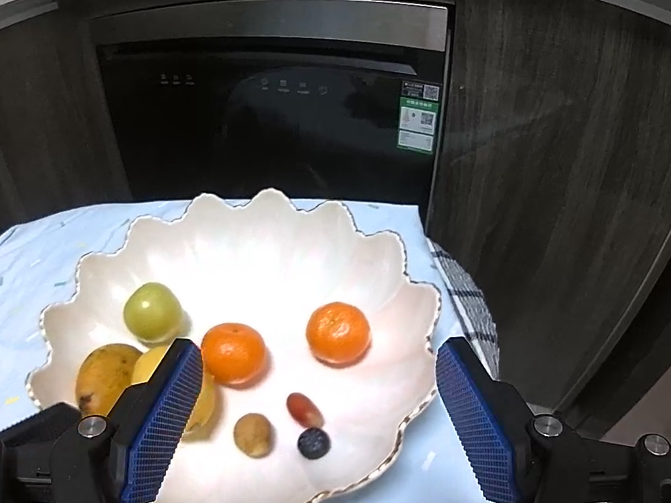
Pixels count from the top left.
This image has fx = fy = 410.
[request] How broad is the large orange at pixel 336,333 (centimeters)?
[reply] around 4.5 centimeters
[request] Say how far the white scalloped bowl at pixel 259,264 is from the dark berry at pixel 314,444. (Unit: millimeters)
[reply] around 172 millimeters
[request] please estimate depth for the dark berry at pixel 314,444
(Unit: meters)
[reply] around 0.230 meters
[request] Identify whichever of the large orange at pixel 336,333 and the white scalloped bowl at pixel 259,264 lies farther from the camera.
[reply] the white scalloped bowl
